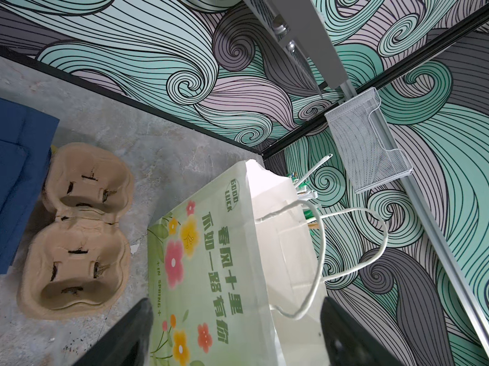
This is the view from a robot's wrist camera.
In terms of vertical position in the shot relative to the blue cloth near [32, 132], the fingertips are further down.
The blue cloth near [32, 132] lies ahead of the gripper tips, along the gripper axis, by 0.202 m.
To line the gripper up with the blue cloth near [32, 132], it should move 0.254 m to the left and 0.031 m up.
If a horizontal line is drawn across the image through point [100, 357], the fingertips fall above it.
